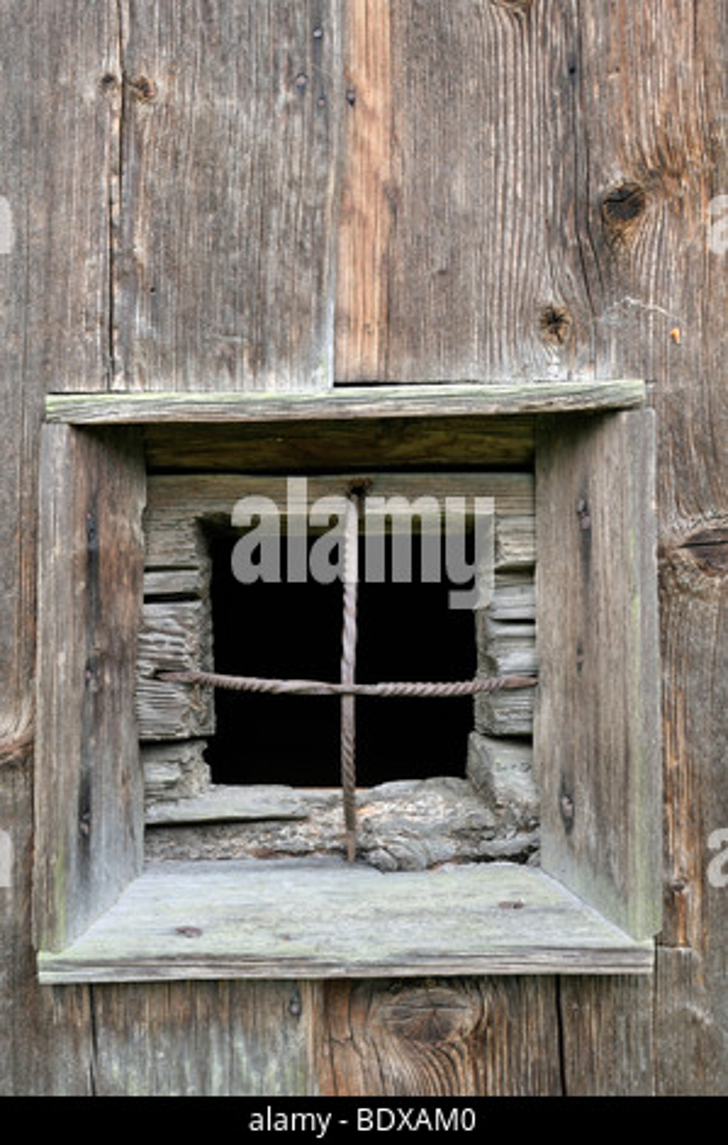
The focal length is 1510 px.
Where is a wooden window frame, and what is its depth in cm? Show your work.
Position in the image: (570, 710)
Endpoints: (40, 744), (658, 680)
Size in the image = sqrt((658 - 40)**2 + (744 - 680)**2) = 621 px
Real size ~ 57.8 cm
Depth = focal length * real size / size in the image = 1510 * 57.8 / 621 = 140.5 cm
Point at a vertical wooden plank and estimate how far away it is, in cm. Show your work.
Position in the image: (88, 676)
Endpoints: (64, 944), (93, 437)
Size in the image = sqrt((93 - 64)**2 + (944 - 437)**2) = 508 px
Real size ~ 47.6 cm
Depth = focal length * real size / size in the image = 1510 * 47.6 / 508 = 141.5 cm
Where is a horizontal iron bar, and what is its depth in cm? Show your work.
Position in the image: (346, 688)
Endpoints: (157, 678), (536, 683)
Size in the image = sqrt((536 - 157)**2 + (683 - 678)**2) = 379 px
Real size ~ 37.0 cm
Depth = focal length * real size / size in the image = 1510 * 37.0 / 379 = 147.4 cm
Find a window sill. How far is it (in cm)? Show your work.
Position in the image: (342, 924)
Endpoints: (40, 958), (653, 944)
Size in the image = sqrt((653 - 40)**2 + (958 - 944)**2) = 613 px
Real size ~ 56.0 cm
Depth = focal length * real size / size in the image = 1510 * 56.0 / 613 = 137.9 cm
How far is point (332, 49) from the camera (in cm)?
142.5
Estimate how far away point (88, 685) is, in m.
1.422
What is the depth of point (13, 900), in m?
1.414
